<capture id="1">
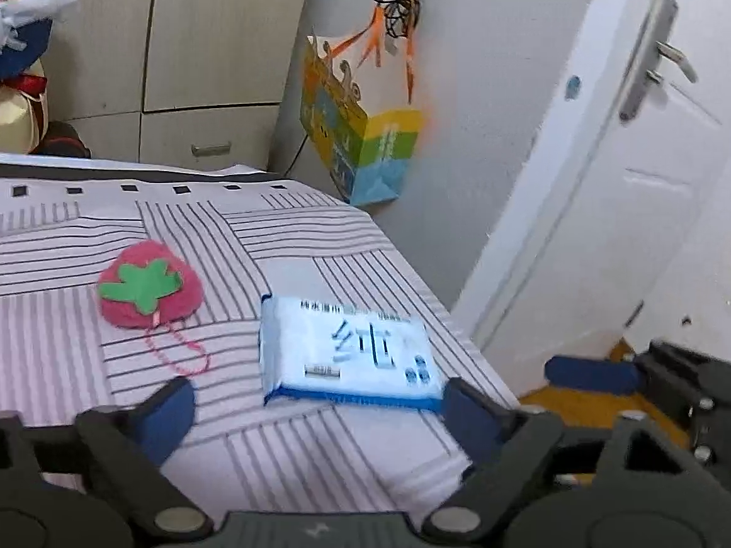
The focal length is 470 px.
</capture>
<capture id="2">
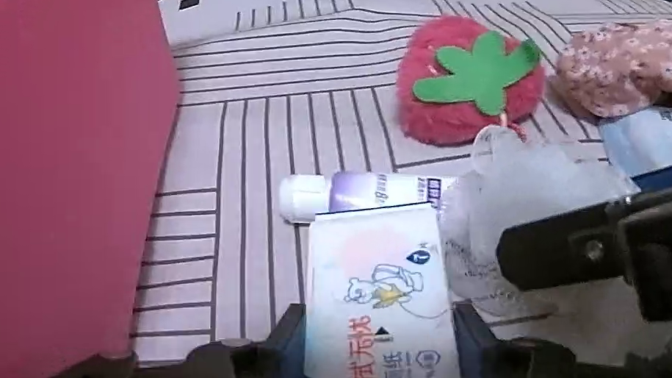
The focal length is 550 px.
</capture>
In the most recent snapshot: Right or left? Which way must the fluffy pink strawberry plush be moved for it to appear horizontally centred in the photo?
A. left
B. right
A
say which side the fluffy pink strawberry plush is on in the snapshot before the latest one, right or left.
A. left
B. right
A
